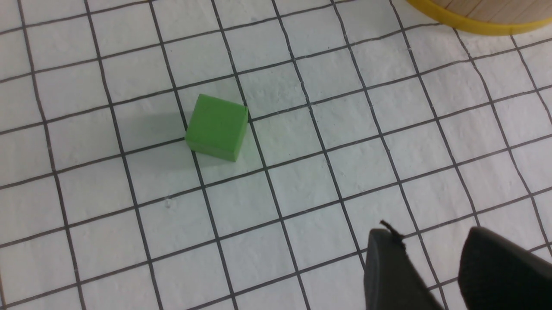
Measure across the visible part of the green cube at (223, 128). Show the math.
Actual span ≈ 3.8 cm
Edges: (190, 119), (244, 134)
Span in the image = √((244 - 190)² + (134 - 119)²) = 56 px
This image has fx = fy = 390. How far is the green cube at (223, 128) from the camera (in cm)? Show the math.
Depth = focal length × actual span / span in the image = 390 × 3.8 / 56 = 26.5 cm
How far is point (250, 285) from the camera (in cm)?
27.6
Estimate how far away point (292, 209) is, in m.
0.291
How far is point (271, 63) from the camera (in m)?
0.315
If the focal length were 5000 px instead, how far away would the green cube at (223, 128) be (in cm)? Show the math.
Depth = focal length × actual span / span in the image = 5000 × 3.8 / 56 = 339.3 cm
